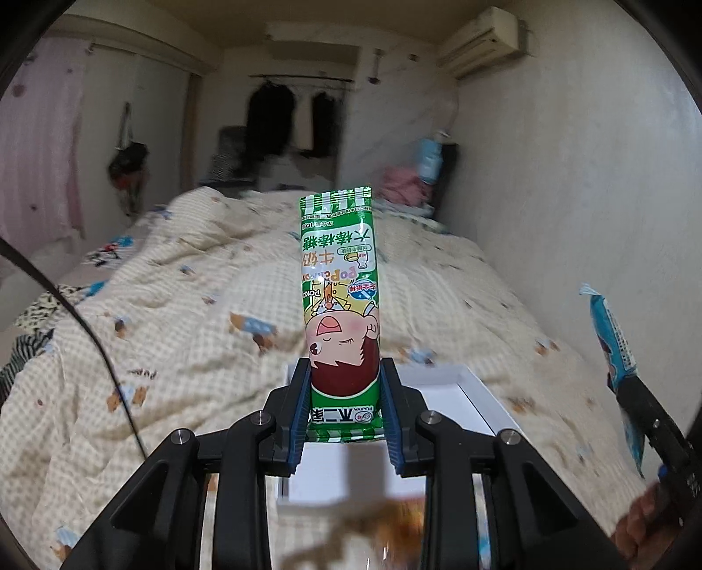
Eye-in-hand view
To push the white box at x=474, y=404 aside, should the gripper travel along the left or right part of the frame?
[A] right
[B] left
[A]
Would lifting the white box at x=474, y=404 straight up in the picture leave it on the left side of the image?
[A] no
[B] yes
[A]
